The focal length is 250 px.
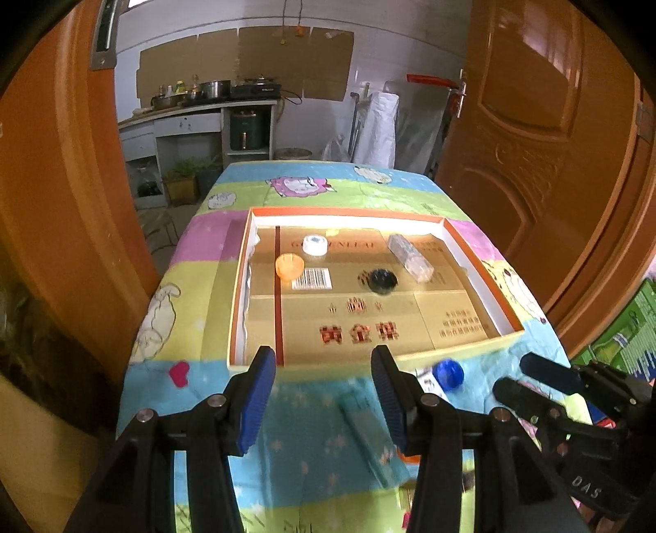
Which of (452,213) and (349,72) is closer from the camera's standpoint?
(452,213)

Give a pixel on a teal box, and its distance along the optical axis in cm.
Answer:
(369, 438), 16.2 cm

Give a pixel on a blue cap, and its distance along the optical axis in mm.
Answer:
(449, 373), 198 mm

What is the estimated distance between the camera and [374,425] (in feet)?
0.56

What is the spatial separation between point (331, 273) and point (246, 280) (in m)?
0.09

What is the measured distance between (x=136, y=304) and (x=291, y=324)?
164mm

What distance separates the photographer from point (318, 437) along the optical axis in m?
0.16

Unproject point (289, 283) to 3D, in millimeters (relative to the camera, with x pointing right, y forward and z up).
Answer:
(-38, 262, 3)

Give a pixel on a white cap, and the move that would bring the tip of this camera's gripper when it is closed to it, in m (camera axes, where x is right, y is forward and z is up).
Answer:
(315, 244), offset (-0.011, 0.166, 0.084)

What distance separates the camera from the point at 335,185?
0.48 metres

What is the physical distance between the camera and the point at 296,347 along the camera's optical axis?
0.707 ft

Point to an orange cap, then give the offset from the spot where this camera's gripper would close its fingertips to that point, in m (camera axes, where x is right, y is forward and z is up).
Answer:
(289, 266), offset (-0.038, 0.132, 0.055)

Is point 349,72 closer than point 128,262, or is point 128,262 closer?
point 128,262

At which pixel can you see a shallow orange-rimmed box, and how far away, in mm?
[348, 213], 342 mm

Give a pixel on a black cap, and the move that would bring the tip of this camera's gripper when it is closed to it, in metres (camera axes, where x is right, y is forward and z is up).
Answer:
(382, 281), offset (0.061, 0.135, 0.041)

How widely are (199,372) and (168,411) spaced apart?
0.05 meters

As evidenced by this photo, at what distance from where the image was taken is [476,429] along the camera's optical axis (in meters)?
0.06

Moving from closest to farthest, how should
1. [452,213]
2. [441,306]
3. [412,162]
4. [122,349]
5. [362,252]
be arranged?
[122,349] → [441,306] → [362,252] → [452,213] → [412,162]

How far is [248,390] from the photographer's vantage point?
0.273ft

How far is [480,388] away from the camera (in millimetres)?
198

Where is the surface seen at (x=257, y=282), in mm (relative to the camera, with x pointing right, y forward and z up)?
(-70, 257, 4)

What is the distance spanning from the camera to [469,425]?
65mm

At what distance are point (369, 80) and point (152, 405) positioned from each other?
229.7 cm
